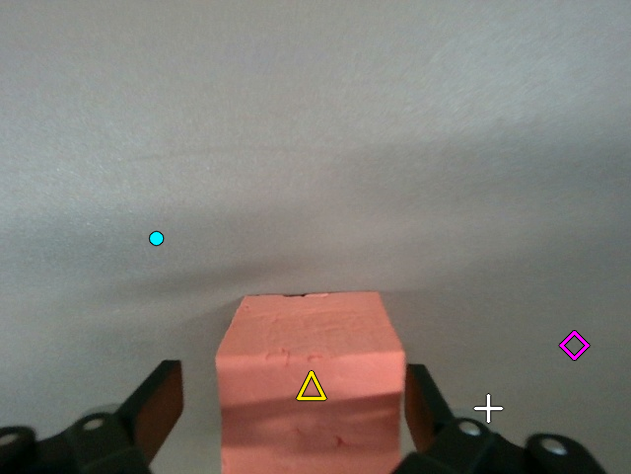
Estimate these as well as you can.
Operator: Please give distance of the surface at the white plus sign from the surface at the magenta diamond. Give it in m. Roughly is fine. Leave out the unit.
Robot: 0.05
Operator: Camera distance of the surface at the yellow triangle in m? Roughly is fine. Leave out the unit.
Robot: 0.12
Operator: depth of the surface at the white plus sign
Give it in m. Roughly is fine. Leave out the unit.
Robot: 0.18
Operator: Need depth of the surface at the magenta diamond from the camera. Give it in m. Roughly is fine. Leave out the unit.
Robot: 0.18
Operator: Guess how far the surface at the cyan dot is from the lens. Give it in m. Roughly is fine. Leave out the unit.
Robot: 0.17
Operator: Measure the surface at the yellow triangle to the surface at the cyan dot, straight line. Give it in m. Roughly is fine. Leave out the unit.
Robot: 0.10
